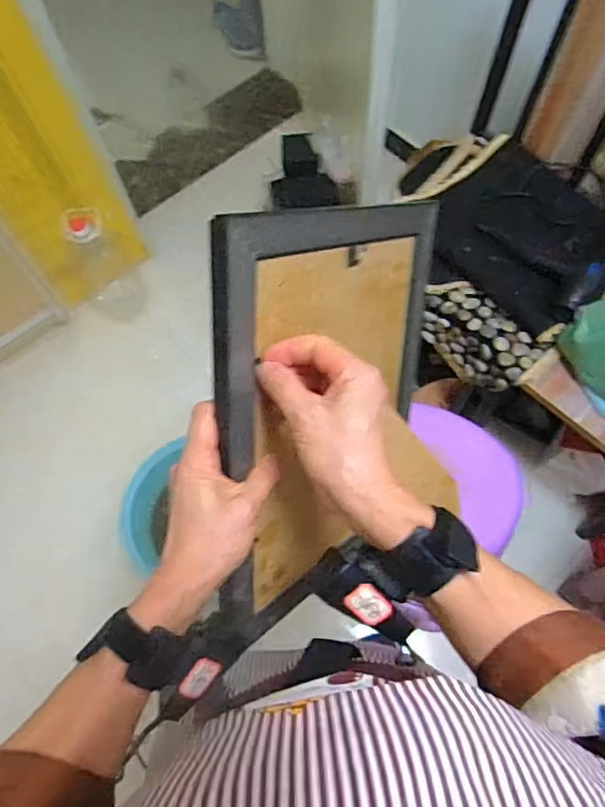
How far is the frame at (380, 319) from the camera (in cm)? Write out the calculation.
Endpoints: (230, 214), (238, 624)
True size ≈ 34.8 cm
Apparent size = √((238 - 230)² + (624 - 214)²) = 410 px
Focal length ≈ 560 px
Depth = focal length × true size / apparent size = 560 × 34.8 / 410 = 47.5 cm
